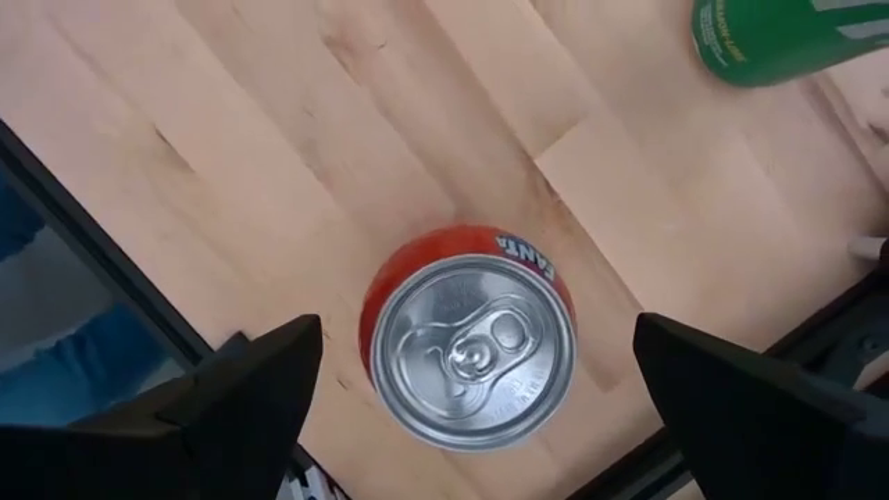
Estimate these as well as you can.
Give the lateral move that would center the gripper on the upright red fanta can near (470, 340). Use inches.
-> Left 0.1 inches
Give the depth of the upright red fanta can near (470, 340) relative to the camera.
1: 2.5 inches 2: 1.4 inches 3: 8.3 inches 4: 4.6 inches
-> 4
